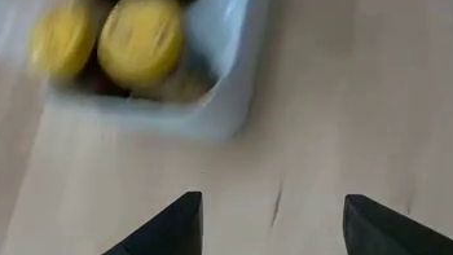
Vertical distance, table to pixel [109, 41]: 117mm
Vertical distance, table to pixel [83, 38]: 109mm
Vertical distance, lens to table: 298mm
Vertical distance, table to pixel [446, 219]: 0mm
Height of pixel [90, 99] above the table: 76mm
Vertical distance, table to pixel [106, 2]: 86mm
